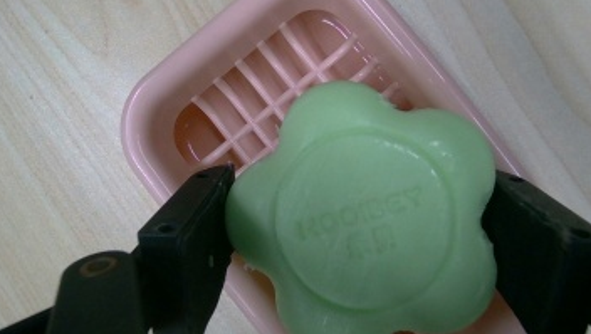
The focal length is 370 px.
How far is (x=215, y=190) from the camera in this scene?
8.2cm

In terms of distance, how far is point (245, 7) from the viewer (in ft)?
0.330

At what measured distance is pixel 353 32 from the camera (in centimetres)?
10.4

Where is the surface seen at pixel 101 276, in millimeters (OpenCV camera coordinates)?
(-33, 18, 64)

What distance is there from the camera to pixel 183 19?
0.447ft

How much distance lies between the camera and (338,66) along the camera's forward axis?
11.1cm

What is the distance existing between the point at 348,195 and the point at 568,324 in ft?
0.150

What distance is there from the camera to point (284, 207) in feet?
0.231

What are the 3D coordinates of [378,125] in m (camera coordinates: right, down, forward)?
(0.016, -0.008, 0.068)

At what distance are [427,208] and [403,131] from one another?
0.049 ft

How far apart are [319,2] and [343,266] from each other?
0.240ft

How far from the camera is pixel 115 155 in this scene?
0.142m

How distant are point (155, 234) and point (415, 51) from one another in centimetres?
7.7

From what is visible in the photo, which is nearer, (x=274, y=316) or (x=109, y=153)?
(x=274, y=316)

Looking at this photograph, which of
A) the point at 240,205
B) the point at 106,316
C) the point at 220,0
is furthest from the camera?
the point at 220,0

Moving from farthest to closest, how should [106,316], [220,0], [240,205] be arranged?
[220,0] > [240,205] > [106,316]

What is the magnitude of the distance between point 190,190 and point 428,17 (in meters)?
0.101

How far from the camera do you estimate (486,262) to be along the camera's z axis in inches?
2.69

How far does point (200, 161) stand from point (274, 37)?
4.6cm

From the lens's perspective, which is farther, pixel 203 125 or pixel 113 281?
pixel 203 125

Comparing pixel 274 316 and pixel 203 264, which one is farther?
pixel 274 316

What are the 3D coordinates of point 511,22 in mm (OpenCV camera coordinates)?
(76, -51, 122)

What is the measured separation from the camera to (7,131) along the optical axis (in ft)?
0.480
